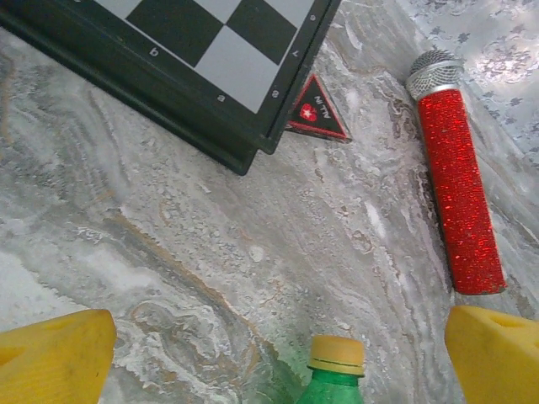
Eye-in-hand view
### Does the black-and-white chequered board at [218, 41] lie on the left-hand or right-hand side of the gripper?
left

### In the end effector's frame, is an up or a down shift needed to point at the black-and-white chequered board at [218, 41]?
up

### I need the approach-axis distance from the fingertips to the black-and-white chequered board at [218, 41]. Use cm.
14.0

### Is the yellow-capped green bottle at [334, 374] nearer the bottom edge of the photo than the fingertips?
yes

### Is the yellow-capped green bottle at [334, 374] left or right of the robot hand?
right

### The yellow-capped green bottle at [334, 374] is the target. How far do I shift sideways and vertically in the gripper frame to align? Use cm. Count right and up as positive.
[3.1, -8.7]

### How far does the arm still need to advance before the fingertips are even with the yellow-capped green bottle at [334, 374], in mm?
50

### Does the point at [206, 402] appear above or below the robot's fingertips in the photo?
below

